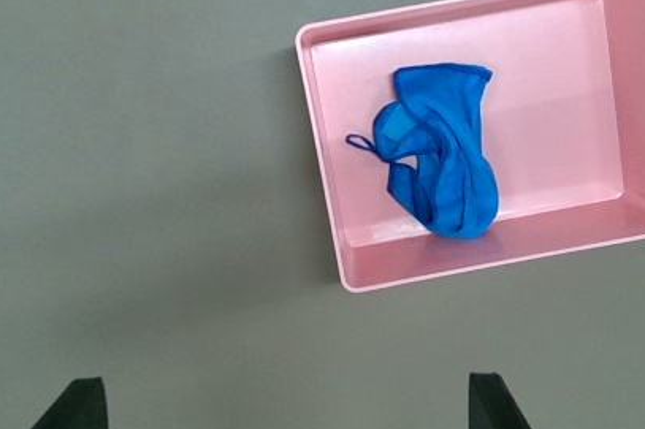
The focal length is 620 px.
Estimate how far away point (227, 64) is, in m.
0.618
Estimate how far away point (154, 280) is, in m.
0.654
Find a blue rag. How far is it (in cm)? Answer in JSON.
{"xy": [441, 151], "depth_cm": 60.4}
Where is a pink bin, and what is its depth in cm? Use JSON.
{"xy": [642, 98], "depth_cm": 58.0}
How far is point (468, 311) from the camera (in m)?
0.666
